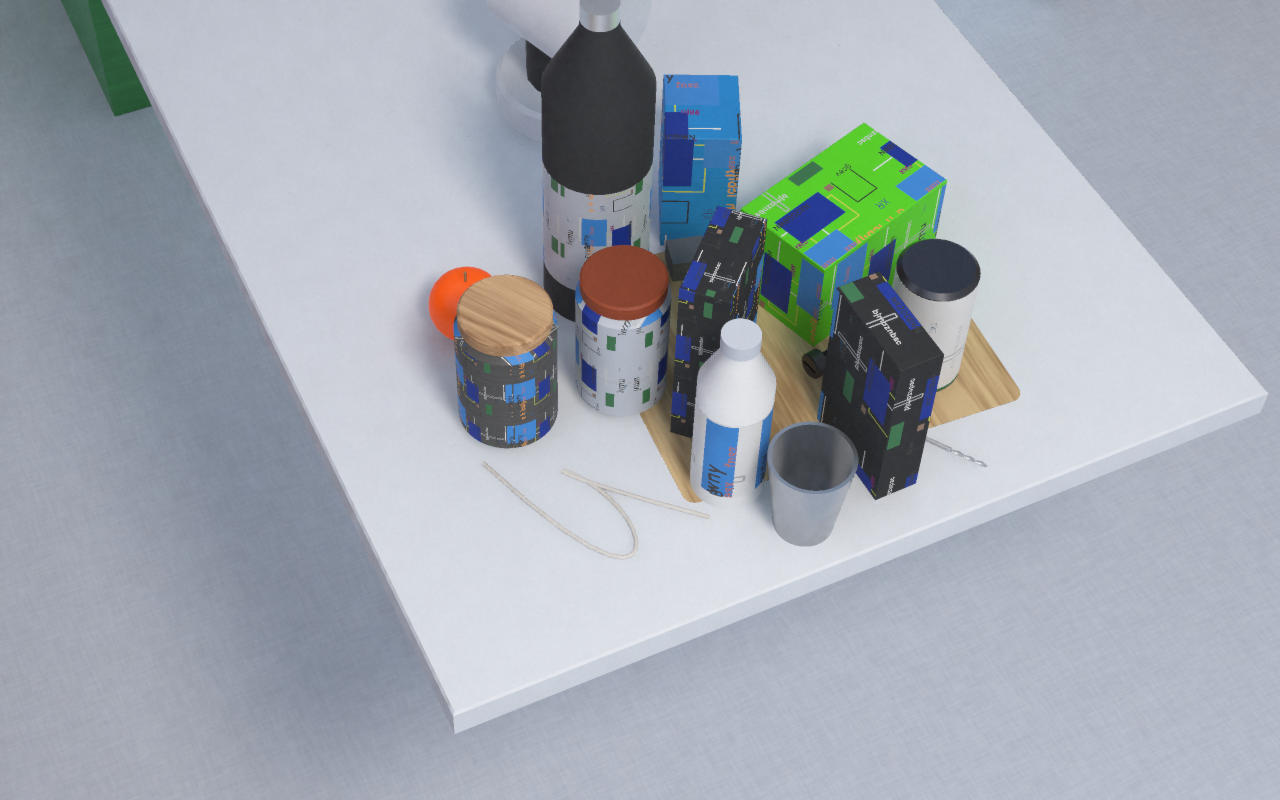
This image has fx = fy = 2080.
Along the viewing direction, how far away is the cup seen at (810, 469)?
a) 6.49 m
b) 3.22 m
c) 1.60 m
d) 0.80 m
c

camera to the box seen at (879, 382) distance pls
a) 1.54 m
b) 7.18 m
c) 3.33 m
a

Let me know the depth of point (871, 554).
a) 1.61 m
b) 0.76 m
a

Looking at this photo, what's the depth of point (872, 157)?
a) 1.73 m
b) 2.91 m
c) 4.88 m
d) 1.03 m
a

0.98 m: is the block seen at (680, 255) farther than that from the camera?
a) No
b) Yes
b

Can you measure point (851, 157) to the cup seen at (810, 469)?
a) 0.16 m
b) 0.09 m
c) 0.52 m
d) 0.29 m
d

